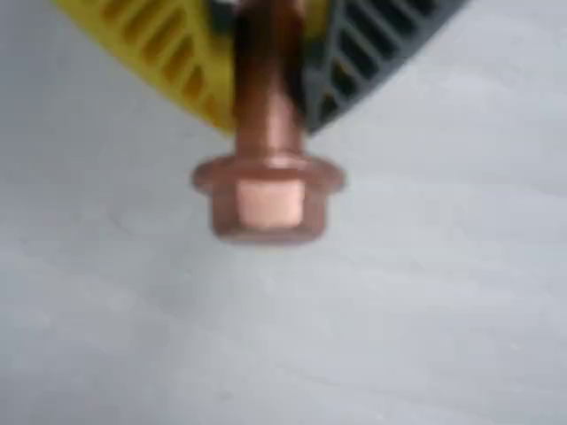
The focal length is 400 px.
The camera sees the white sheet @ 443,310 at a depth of 8 in.
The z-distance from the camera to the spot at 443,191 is 9 in.
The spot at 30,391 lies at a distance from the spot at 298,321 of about 6 in.
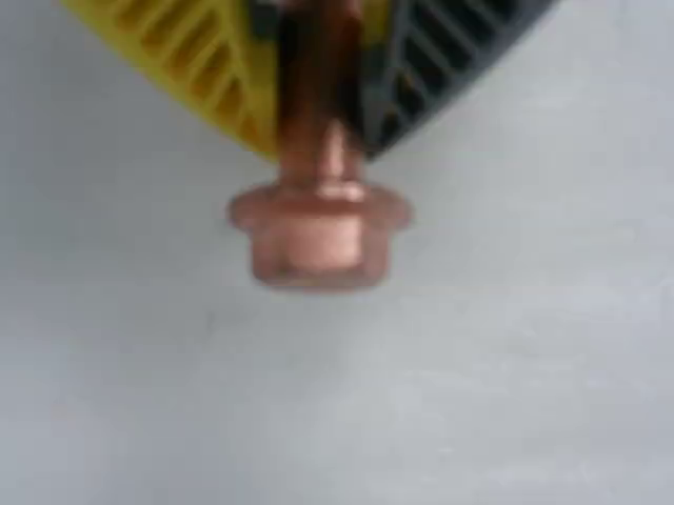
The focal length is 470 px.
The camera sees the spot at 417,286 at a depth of 6 in.
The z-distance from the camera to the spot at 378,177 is 7 in.
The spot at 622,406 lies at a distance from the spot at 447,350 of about 2 in.
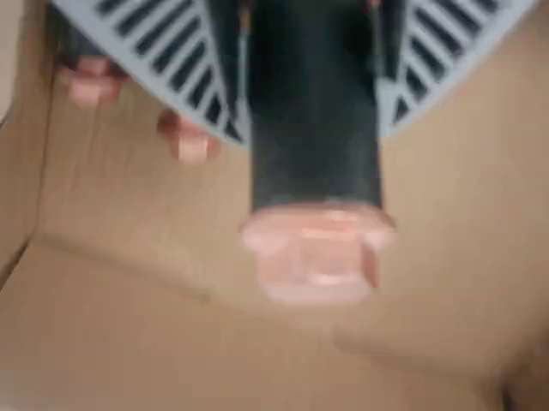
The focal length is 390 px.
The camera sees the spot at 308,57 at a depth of 4 in.
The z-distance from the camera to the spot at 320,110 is 4 in.
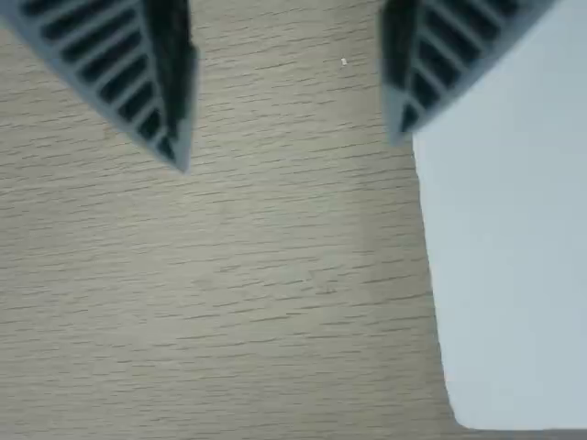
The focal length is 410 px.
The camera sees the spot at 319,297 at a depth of 10 in.
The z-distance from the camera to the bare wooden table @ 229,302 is 10 in.
